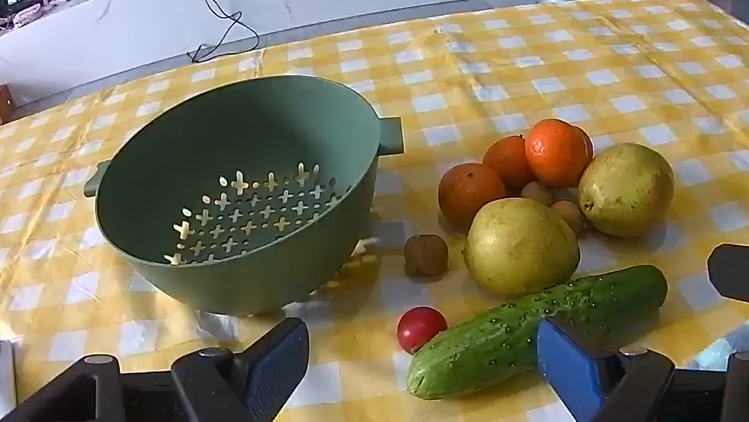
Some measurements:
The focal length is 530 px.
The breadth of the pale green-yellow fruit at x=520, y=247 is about 6.4 centimeters.
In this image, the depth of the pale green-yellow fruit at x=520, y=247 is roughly 28.4 centimeters.
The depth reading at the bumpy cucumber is 25.4 centimeters.
